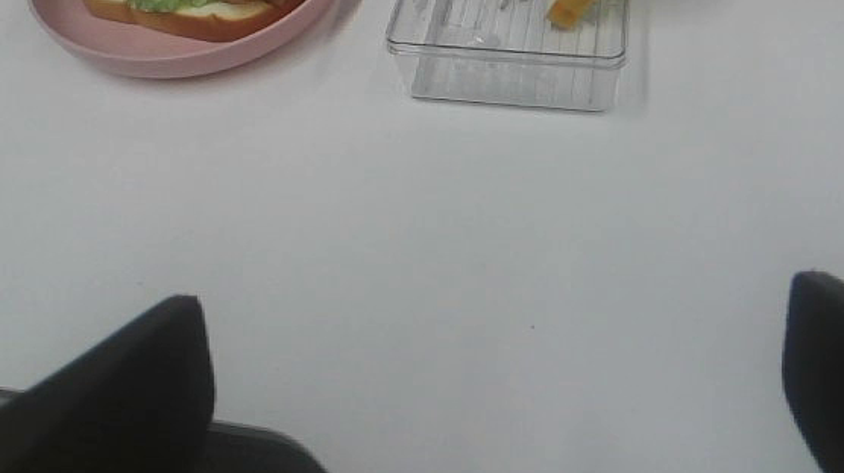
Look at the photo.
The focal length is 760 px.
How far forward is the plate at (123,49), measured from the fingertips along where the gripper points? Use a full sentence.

Ignoring sideways offset, the plate at (123,49) is ahead of the fingertips along the gripper's axis by 372 millimetres.

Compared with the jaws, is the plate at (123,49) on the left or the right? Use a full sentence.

Compared with the jaws, the plate at (123,49) is off to the left.

